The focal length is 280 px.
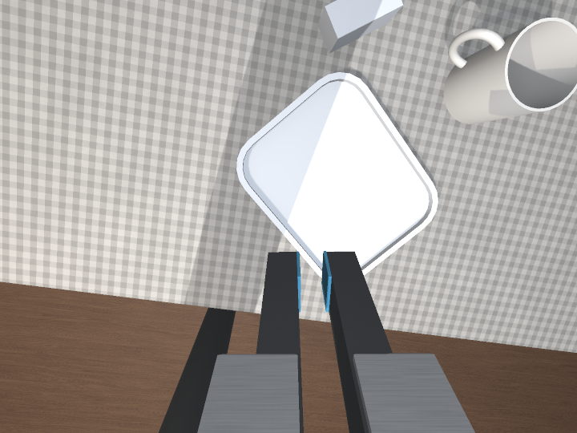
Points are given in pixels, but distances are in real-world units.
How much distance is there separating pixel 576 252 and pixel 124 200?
0.690m

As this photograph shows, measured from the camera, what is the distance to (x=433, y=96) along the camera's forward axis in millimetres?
376

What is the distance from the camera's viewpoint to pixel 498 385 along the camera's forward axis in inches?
49.28

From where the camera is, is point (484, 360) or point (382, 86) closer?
point (382, 86)

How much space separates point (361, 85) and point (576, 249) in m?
0.436

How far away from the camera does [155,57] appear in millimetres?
340

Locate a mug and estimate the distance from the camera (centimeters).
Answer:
(529, 72), 34.2 centimeters

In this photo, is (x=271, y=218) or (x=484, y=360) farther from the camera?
(x=484, y=360)

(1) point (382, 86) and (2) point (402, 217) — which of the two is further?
(2) point (402, 217)

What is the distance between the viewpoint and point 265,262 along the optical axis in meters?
0.402

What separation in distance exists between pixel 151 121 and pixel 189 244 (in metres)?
0.170

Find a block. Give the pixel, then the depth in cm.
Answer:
(354, 19), 30.9 cm

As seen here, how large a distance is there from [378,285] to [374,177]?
16.5 cm

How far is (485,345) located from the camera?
47.40 inches

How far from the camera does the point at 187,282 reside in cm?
39.9

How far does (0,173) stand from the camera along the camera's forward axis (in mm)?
351

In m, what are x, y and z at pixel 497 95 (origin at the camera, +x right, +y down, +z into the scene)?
(0.227, -0.132, 0.299)

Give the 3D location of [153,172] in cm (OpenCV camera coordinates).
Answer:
(-17.9, -5.8, 36.6)

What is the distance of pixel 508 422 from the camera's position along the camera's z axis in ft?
4.258

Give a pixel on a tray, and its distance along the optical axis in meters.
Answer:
(337, 175), 0.383 meters
